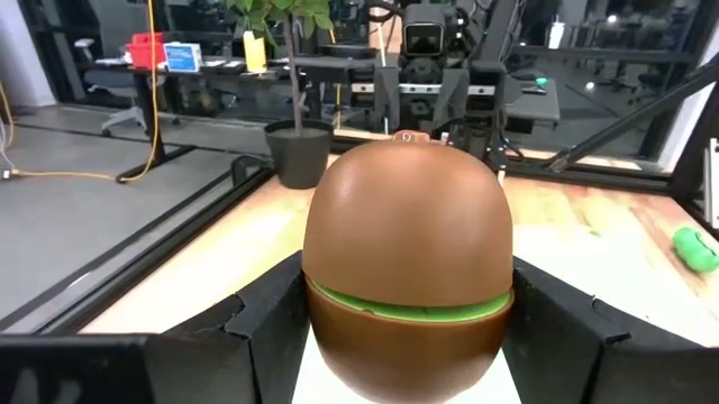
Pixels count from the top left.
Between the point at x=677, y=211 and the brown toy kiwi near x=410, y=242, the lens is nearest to the brown toy kiwi near x=410, y=242.
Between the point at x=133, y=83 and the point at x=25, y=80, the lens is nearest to the point at x=133, y=83.
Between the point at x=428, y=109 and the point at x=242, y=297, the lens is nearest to the point at x=242, y=297.
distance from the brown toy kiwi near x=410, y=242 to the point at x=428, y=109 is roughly 0.4 m
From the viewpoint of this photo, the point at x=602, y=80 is 3.1 m away.
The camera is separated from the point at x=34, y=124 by 3.4 m.
